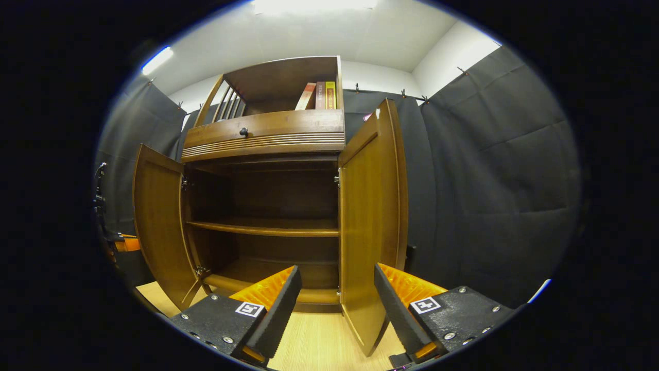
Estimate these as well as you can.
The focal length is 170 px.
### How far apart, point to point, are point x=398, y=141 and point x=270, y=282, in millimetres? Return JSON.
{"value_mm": 185}

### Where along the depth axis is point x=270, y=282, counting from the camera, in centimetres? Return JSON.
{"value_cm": 10.5}

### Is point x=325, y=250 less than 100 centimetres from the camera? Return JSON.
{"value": true}

